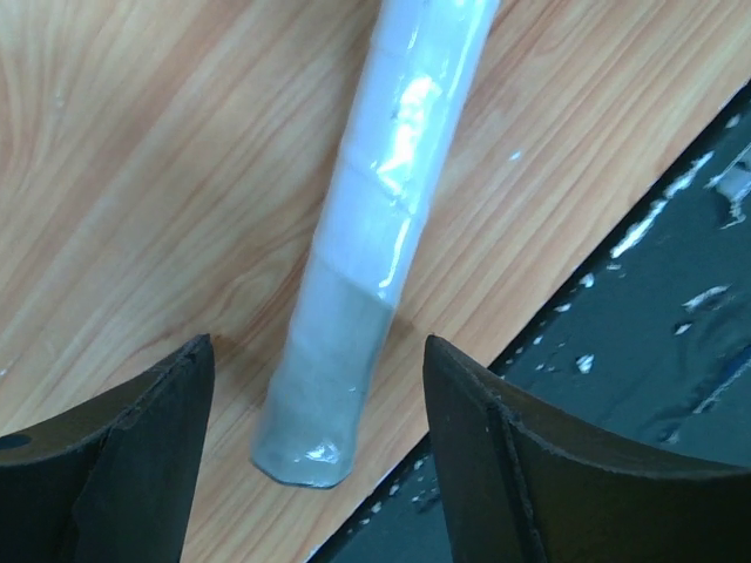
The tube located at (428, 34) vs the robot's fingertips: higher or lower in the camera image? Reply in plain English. The tube located at (428, 34) is higher in the camera image.
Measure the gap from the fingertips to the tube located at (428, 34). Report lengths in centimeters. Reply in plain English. 8.6cm, roughly.
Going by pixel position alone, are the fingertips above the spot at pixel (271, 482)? Yes.
